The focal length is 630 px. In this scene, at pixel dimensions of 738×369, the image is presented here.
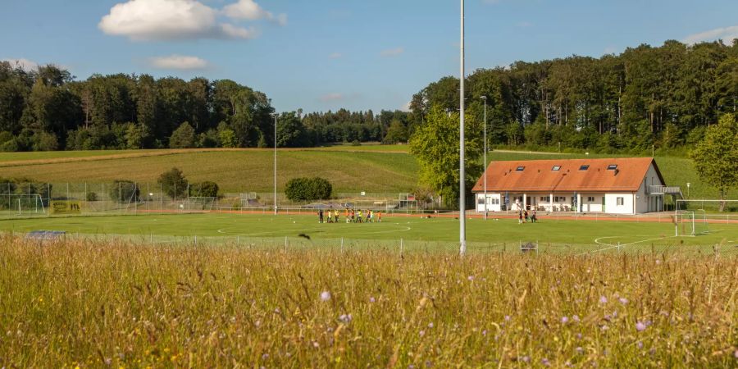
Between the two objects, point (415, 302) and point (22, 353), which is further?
point (415, 302)

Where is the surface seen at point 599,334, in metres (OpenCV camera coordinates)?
(1.54, 1.00, 4.17)

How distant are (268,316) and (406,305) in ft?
3.77

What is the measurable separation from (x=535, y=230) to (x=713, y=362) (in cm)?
3920

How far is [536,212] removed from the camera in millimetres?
72812

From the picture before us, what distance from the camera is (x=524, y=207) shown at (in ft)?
255

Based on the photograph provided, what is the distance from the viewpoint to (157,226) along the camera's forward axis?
1789 inches

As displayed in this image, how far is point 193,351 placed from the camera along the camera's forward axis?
4.04 meters

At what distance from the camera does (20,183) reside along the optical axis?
72562mm

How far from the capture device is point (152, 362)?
3924 millimetres

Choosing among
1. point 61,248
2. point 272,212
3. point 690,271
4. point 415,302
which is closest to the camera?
point 415,302

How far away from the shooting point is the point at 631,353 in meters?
3.91

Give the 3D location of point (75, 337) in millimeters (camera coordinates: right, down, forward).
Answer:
(-2239, 1165, 4766)

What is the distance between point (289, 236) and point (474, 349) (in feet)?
101

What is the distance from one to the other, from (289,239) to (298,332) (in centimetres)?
2653

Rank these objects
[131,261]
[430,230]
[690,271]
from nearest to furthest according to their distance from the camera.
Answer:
[690,271], [131,261], [430,230]

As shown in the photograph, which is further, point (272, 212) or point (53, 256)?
point (272, 212)

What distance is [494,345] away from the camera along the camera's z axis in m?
4.26

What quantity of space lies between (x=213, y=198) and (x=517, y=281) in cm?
7647

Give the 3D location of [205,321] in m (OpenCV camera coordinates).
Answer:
(-1.32, 1.10, 5.06)

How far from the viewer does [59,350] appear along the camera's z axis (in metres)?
4.47

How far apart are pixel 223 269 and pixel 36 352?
3.48m

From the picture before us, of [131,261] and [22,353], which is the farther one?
[131,261]
